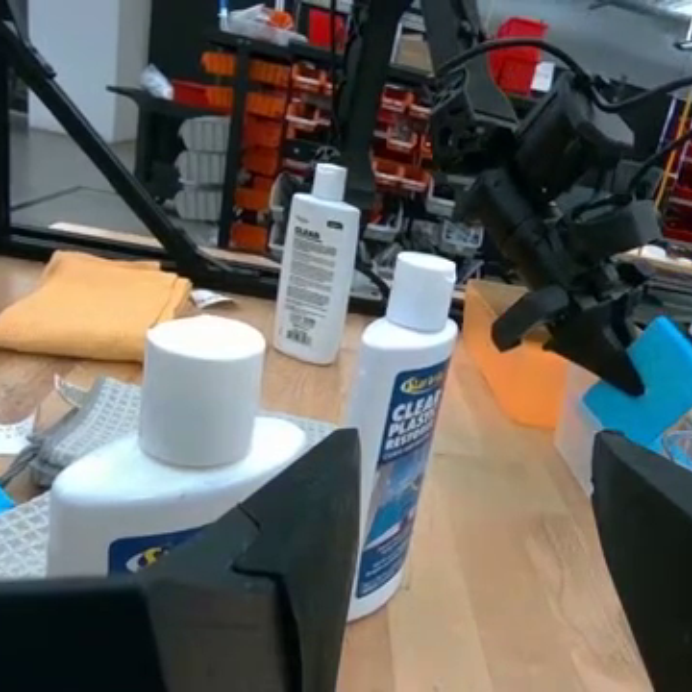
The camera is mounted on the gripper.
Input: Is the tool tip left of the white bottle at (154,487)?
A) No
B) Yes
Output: A
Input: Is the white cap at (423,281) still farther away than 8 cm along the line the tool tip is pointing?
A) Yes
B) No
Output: A
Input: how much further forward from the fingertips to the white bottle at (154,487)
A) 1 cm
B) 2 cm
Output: B
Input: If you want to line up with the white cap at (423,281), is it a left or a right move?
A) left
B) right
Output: A
